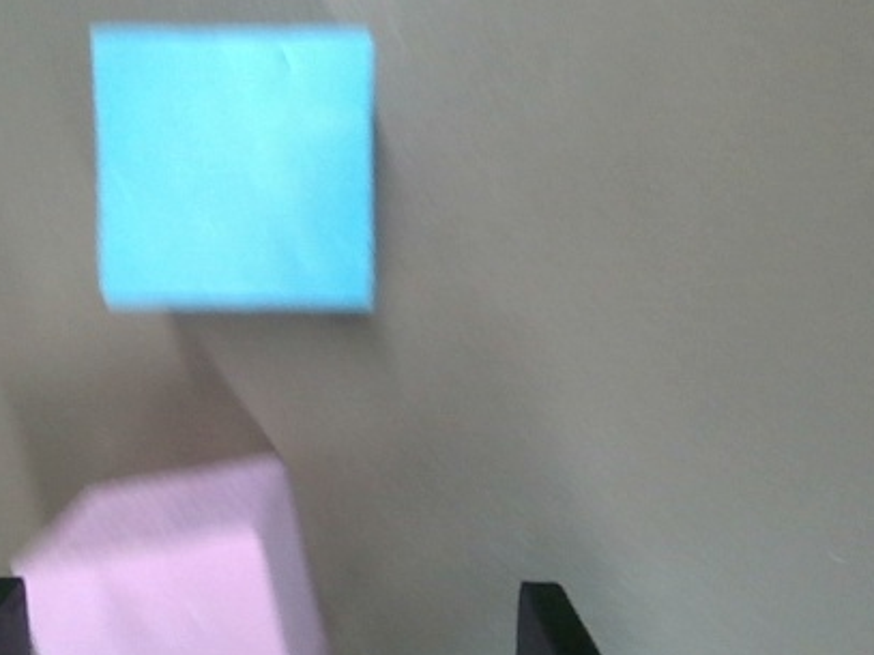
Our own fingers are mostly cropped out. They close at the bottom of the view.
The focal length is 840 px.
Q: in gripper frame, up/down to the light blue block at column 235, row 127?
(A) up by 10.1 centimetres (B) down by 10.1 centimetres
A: A
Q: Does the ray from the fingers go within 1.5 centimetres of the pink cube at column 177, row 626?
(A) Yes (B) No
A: B
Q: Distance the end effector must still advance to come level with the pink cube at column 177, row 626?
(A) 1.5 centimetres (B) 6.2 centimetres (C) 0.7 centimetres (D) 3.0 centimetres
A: D
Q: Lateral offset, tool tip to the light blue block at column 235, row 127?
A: Left by 0.9 centimetres
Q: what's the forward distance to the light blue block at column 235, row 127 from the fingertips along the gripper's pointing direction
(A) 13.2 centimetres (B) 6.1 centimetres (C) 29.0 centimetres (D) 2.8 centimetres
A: D
